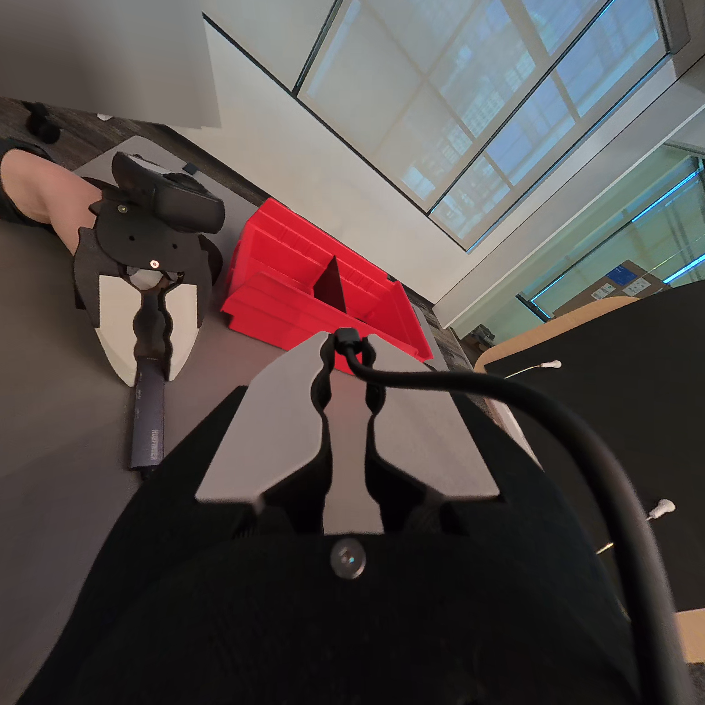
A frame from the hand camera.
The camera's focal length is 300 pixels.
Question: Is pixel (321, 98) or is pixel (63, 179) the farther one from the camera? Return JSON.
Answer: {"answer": "pixel (321, 98)"}

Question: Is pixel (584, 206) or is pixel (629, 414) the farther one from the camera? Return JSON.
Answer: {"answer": "pixel (584, 206)"}

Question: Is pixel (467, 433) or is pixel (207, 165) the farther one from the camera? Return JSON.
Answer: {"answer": "pixel (207, 165)"}

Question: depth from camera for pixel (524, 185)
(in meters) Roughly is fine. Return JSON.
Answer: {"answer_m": 3.0}

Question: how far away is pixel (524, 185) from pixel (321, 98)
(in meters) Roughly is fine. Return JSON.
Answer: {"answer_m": 2.1}

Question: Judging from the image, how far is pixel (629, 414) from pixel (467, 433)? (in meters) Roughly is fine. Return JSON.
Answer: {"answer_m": 0.4}

